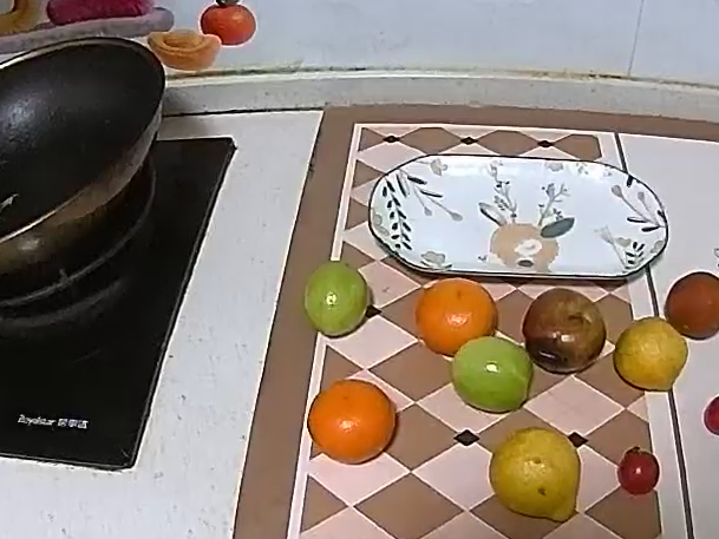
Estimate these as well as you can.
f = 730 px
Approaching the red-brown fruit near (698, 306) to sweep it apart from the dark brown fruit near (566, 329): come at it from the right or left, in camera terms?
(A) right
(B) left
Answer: (B)
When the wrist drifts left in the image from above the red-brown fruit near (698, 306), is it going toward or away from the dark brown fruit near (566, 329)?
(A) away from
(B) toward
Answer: (B)
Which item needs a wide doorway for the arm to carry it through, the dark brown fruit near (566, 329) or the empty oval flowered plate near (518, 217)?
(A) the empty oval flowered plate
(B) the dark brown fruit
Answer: (A)
